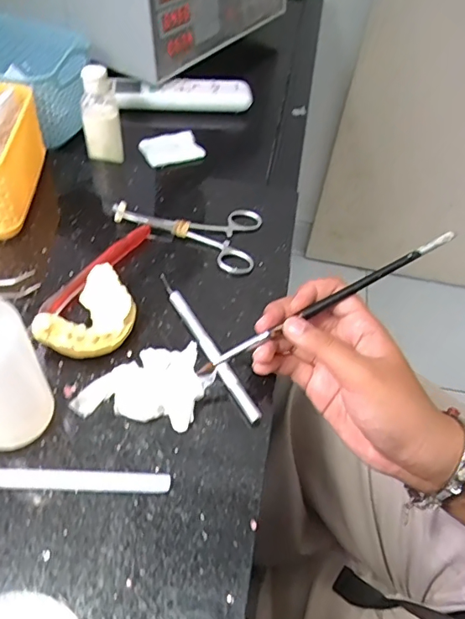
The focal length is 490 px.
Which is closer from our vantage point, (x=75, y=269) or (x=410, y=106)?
(x=75, y=269)

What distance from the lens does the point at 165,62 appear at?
0.555 meters

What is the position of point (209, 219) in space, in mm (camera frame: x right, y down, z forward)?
(-20, -77, 414)

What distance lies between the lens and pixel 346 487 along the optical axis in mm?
412

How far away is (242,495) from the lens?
27.3cm

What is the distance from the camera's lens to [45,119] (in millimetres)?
471

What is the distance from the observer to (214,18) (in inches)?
24.01

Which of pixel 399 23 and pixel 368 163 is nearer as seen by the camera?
pixel 399 23

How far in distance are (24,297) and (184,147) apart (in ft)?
0.842

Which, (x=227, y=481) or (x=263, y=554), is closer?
(x=227, y=481)

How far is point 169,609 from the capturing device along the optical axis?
9.23 inches

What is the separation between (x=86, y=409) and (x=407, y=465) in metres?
0.195

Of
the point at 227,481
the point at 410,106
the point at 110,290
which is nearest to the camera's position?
the point at 227,481

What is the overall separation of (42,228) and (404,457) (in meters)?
0.321

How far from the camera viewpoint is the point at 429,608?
14.97 inches

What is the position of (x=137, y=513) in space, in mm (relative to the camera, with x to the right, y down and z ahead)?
(-51, 110, 262)

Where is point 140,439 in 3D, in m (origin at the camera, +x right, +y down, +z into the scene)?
(-0.054, 0.077, 0.288)

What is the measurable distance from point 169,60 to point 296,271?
1.017 m

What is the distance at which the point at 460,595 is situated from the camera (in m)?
0.368

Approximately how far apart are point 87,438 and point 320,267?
128.4 centimetres

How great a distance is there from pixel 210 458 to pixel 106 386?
0.079 meters

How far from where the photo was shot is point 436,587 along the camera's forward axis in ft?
1.263

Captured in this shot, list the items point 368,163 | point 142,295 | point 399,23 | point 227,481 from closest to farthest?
point 227,481
point 142,295
point 399,23
point 368,163
